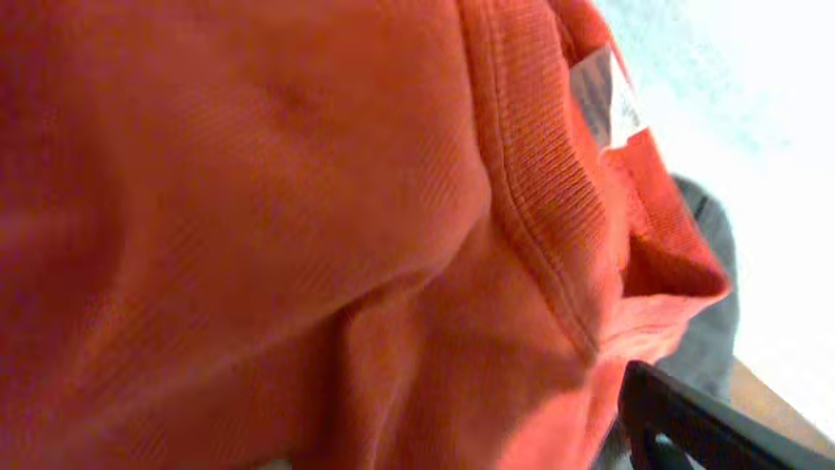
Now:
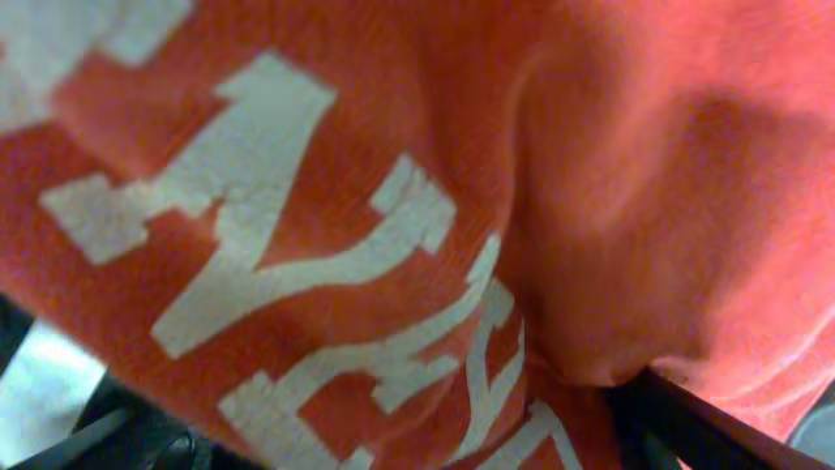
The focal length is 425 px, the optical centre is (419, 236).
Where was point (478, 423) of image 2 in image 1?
out of view
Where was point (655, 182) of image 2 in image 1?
[423, 348]
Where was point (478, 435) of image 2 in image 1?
out of view
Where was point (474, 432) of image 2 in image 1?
out of view
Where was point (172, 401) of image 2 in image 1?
on the gripper
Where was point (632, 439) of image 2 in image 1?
on the gripper
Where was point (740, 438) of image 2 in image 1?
on the gripper
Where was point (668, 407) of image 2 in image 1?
on the gripper
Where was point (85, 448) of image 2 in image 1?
on the gripper
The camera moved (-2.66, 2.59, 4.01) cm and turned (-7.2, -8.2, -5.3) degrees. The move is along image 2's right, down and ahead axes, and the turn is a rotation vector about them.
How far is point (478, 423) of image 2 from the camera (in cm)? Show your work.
In image 1: out of view, so can't triangulate
Depth: about 7.3 cm
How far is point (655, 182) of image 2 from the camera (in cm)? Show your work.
In image 1: (423, 348)
Lens distortion: small
Corrected for the turn = (423, 348) rotated by (7.2, 8.2, 5.3) degrees = (476, 296)
Shift in x = 476 - 655 = -179 px
Pixels from centre = 476 - 419 = 57 px
Depth = (focal length * move right - pixels from centre * move ahead) / shift = (425 * (-2.66) - 57 * 4.01) / (-179) = (-1130.5 - 228.57) / (-179) = -1359.07 / (-179) = 7.6 cm
